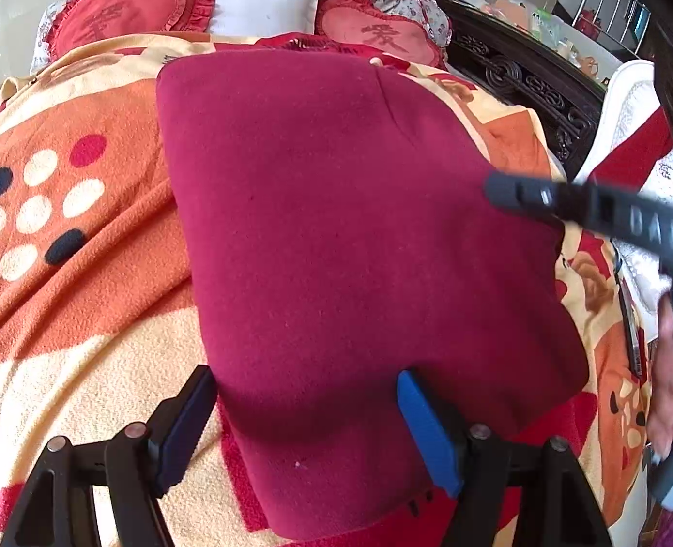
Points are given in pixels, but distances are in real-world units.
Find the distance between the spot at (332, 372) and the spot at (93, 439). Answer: I'd say 124 mm.
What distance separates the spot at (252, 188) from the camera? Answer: I'd estimate 111 mm.
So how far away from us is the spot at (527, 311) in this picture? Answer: Approximately 131 mm.
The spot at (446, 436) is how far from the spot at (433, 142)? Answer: Best guess: 152 mm.
